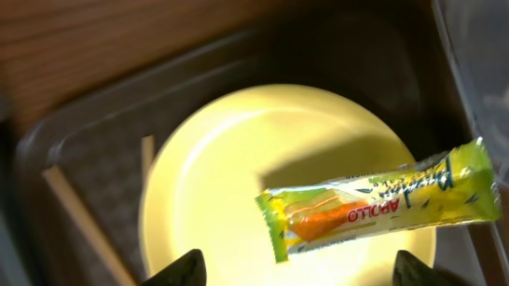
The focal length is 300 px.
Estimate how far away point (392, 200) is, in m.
0.163
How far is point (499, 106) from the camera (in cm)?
17.9
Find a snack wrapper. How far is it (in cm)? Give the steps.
Pixel: (438, 192)
Edges: (269, 231), (492, 178)
Apparent span = √((492 − 269)² + (231 − 178)²) = 229 px
Actual span ≈ 12.3 cm
Distance = focal length × actual span / apparent span = 300 × 12.3 / 229 = 16.1 cm
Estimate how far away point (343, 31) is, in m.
0.195
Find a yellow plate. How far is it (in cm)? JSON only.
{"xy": [274, 125], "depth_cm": 20.2}
